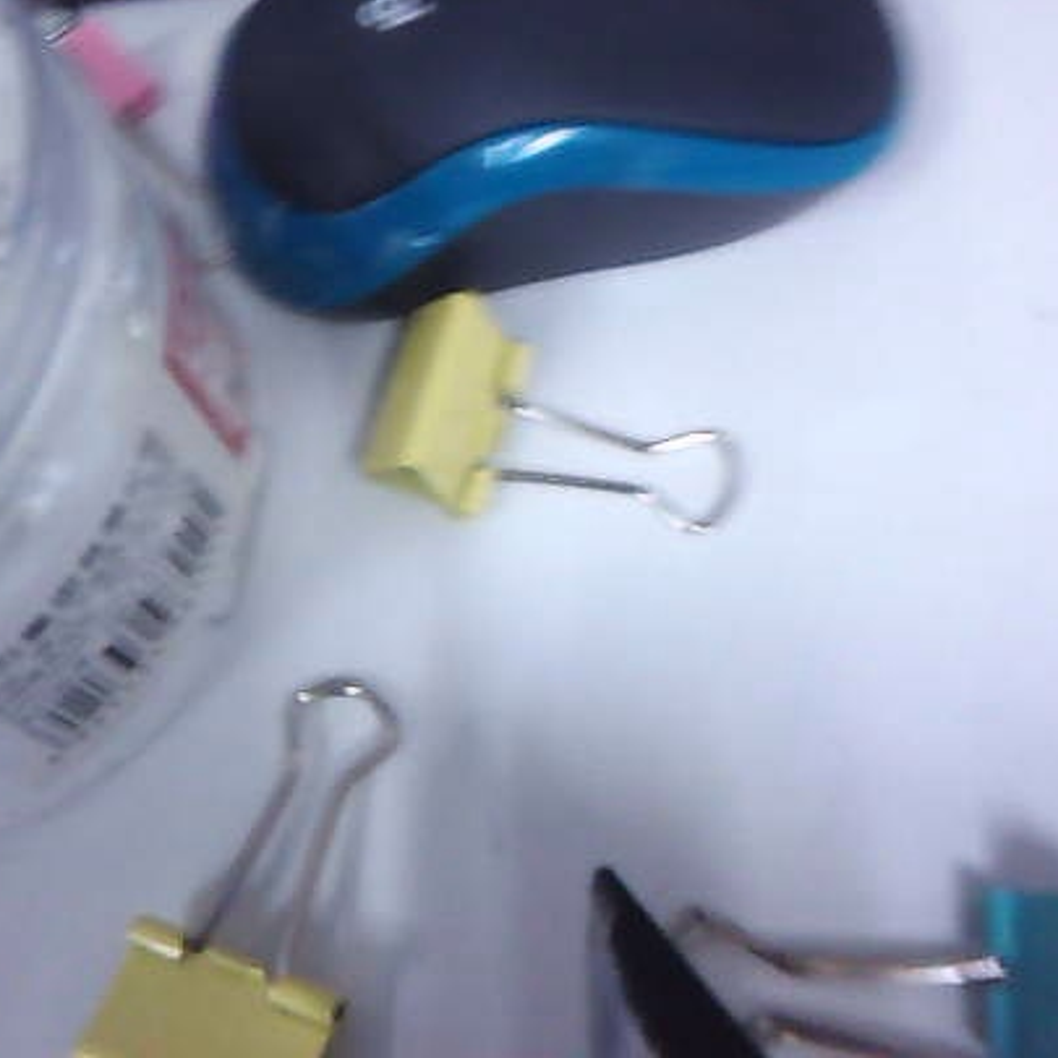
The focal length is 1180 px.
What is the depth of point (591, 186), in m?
0.15
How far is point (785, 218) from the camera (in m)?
0.17
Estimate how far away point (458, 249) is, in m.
0.15
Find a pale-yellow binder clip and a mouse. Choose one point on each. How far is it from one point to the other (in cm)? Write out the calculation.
Pale-yellow binder clip: at (455, 393), depth ≈ 15.4 cm
Mouse: at (552, 71), depth ≈ 14.6 cm
Gap across the image ≈ 4.1 cm
Depth gap = 15.4 − 14.6 = 0.8 cm
Straight-line distance = √(gap across the image² + depth gap²) = √(4.1² + 0.8²) = 4.2 cm
